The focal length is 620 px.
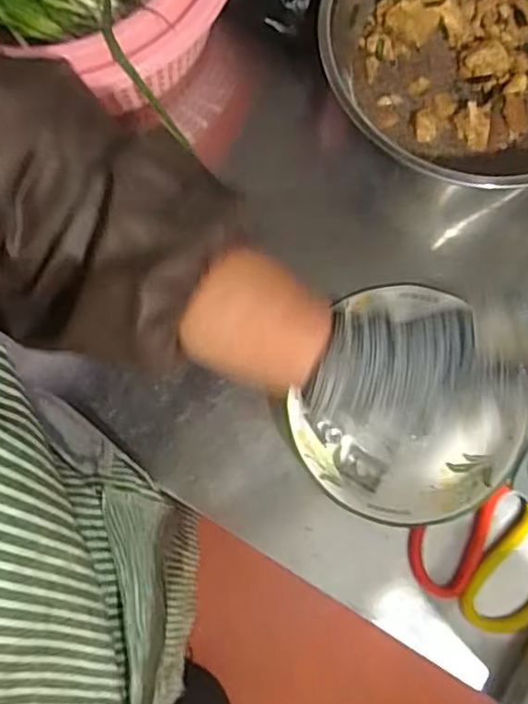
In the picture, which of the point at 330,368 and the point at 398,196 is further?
the point at 398,196

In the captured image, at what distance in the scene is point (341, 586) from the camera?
477 mm

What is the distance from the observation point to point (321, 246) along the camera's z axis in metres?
0.560

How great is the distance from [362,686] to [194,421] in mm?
1011

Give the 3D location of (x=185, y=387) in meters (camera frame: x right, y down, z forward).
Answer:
(-0.063, 0.028, 0.500)

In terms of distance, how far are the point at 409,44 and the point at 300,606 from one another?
1.130 meters

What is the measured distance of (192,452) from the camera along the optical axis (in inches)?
19.43

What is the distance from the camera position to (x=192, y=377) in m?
0.499

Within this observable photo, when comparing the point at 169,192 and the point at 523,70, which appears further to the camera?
the point at 523,70

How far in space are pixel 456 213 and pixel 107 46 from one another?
337mm

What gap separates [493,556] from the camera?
1.535 feet

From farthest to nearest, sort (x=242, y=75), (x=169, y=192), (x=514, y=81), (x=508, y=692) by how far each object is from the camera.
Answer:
(x=242, y=75) → (x=514, y=81) → (x=508, y=692) → (x=169, y=192)

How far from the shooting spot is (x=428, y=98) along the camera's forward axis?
0.525m

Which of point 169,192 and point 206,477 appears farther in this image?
point 206,477

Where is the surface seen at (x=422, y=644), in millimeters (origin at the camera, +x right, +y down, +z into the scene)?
(118, 216, 464)

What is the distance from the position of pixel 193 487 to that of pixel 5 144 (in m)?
0.299

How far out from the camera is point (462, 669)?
456 mm

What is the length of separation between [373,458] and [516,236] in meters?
0.256

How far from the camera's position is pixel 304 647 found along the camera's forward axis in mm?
1301

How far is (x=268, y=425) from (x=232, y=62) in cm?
32.0

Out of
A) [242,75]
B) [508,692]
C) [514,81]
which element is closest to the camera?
[508,692]

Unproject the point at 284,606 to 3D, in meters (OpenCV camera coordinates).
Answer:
(0.044, 0.535, 1.323)

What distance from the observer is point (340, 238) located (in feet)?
1.821
